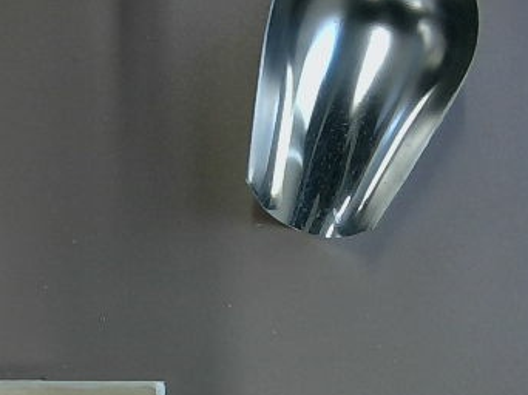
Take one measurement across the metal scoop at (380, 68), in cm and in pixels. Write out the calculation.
Actual size: about 9.3 cm
Endpoints: (265, 42), (459, 86)
Apparent size = sqrt((459 - 265)^2 + (86 - 42)^2) = 199 px
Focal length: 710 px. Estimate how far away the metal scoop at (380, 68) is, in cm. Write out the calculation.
Distance from the camera = focal length * actual size / apparent size = 710 * 9.3 / 199 = 33.2 cm
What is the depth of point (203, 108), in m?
0.375
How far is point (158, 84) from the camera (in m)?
0.377
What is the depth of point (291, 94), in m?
0.344
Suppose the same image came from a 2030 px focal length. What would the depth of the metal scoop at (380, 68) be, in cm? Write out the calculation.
Distance from the camera = focal length * actual size / apparent size = 2030 * 9.3 / 199 = 94.9 cm
